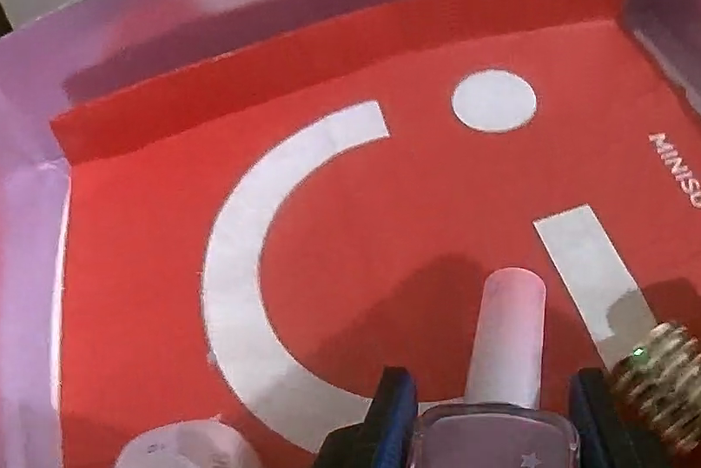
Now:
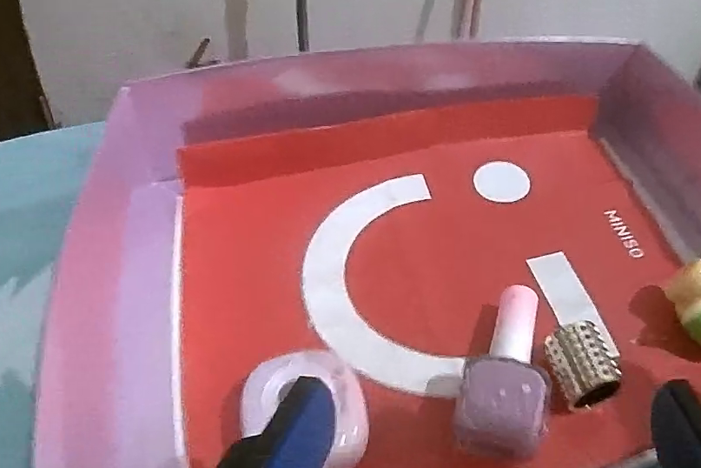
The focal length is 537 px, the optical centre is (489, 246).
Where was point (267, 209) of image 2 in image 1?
[167, 179]
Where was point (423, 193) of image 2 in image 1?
[379, 129]
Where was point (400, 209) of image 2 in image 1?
[346, 156]
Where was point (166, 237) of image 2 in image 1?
[49, 238]
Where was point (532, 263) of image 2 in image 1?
[541, 225]
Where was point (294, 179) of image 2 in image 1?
[204, 131]
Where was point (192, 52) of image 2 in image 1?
out of view
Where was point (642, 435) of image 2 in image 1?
out of view
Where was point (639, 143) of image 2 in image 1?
[689, 33]
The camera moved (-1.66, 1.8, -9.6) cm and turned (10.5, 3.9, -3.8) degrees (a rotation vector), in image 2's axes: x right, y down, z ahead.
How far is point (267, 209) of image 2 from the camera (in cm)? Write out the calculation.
Same point in image 1: (167, 179)
Lens distortion: too large to triangulate
Depth by eye ≈ 26.7 cm
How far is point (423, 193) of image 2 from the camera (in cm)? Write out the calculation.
Same point in image 1: (379, 129)
Lens distortion: small
Corrected for the turn = (379, 129) rotated by (-10.5, -3.9, 3.8) degrees = (348, 220)
Disparity in x = 348 - 423 = -75 px
Pixels from centre = 348 - 489 = -141 px
Depth = (focal length × move right - pixels from centre × move ahead) / disparity = (537 × (-1.66) - (-141) × (-9.6)) / (-75) = (-891.42 - 1353.6) / (-75) = -2245.02 / (-75) = 29.9 cm
